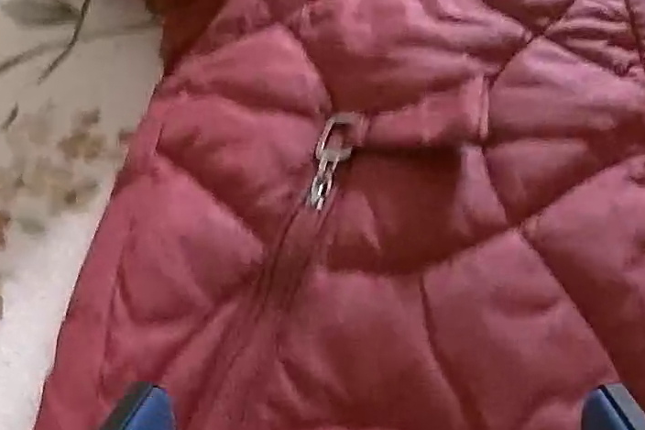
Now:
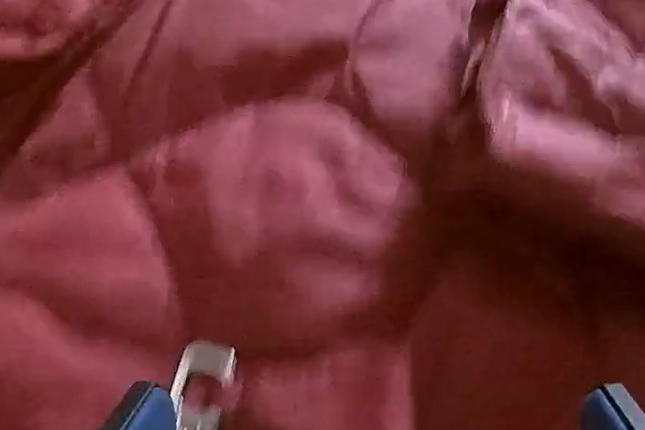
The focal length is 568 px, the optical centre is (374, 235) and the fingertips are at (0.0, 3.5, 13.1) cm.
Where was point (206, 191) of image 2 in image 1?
[338, 21]
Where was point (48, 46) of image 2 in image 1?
out of view
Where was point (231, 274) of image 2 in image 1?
[356, 59]
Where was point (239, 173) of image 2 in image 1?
[359, 8]
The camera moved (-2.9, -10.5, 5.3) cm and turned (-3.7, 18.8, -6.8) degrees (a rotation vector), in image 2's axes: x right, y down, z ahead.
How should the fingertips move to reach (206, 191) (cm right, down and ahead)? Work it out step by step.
Match in image 1: (338, 21)
Lens distortion: small
With the camera's turn undone = (338, 21) rotated by (3.7, -18.8, 6.8) degrees = (168, -55)
Shift in y = -55 - 191 = -246 px
Pixels from centre = -55 - 235 = -290 px
Depth = (focal length * move down - pixels from centre * move ahead) / shift = (568 * (-10.5) - (-290) * 5.3) / (-246) = (-5964 - (-1537)) / (-246) = -4427 / (-246) = 18.0 cm
Right of the camera ≈ -5.5 cm
Down from the camera ≈ -1.4 cm
Offset = (right, down, depth) - fingertips = (-5.5, -1.4, 18.0) - (0.0, 3.5, 13.1) = (-5.5, -4.9, 4.9) cm
Would closing now pinch that exact spot? no
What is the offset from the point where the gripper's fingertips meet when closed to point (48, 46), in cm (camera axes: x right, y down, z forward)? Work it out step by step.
Match in image 1: out of view, so can't triangulate
Depth ≈ 15.7 cm
Right of the camera ≈ -10.7 cm
Down from the camera ≈ -6.2 cm
Offset = (right, down, depth) - fingertips = (-10.7, -6.2, 15.7) - (0.0, 3.5, 13.1) = (-10.7, -9.7, 2.6) cm
Would closing now pinch that exact spot? no
